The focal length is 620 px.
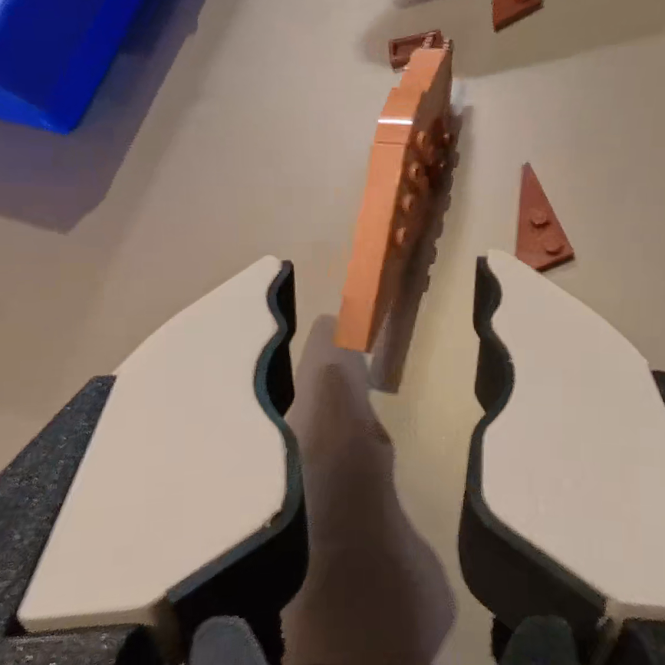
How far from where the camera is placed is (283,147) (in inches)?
7.27

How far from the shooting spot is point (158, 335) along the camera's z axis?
0.340 ft

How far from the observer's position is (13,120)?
0.714 ft

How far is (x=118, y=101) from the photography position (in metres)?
0.212

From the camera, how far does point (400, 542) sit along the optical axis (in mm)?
142

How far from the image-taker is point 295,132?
0.185 meters

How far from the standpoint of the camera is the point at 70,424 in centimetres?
8.8
